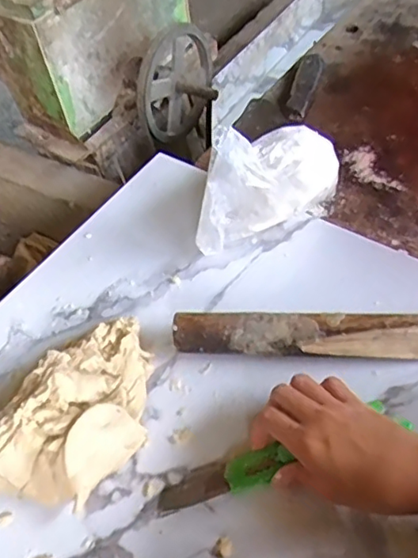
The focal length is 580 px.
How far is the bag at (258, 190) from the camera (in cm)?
55.2
